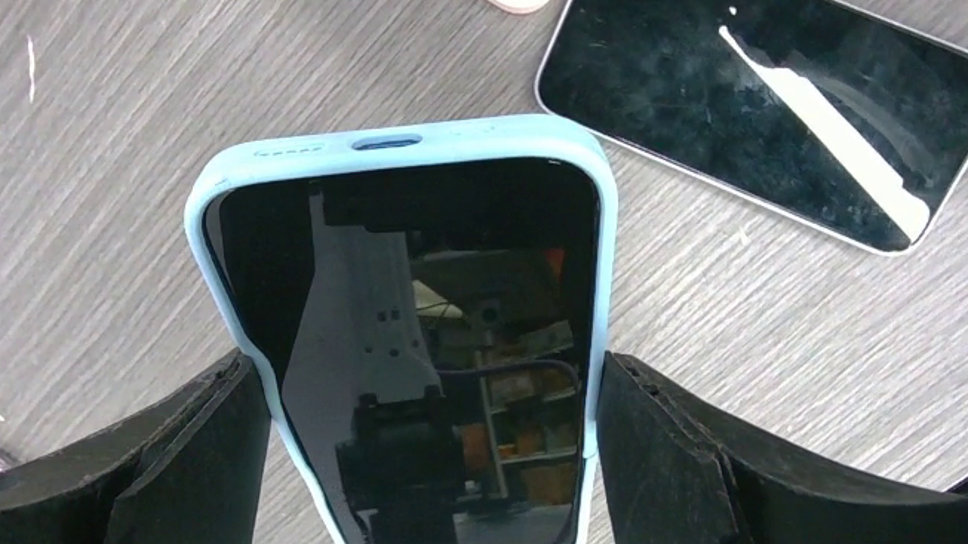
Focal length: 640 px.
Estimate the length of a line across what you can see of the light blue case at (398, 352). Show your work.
Physical size ≈ 7.2 cm
Edge pixels: (257, 366), (606, 332)
Size in pixels = sqrt((606 - 257)^2 + (366 - 332)^2) = 351 px
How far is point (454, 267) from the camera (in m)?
0.117
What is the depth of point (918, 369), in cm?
24.0
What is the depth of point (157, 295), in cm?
27.5
